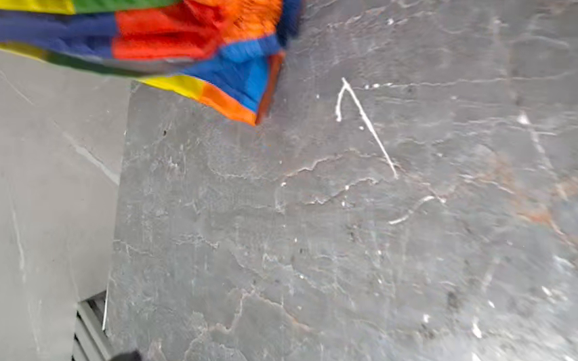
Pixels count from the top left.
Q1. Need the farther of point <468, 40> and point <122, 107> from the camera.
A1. Point <122, 107>.

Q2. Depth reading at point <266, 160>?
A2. 0.340 m.

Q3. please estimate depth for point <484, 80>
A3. 0.197 m.

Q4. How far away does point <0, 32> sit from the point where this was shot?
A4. 0.262 m.

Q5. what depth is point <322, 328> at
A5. 0.296 m.

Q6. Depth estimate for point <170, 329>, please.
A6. 0.467 m.

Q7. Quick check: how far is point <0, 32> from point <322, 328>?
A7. 0.236 m.

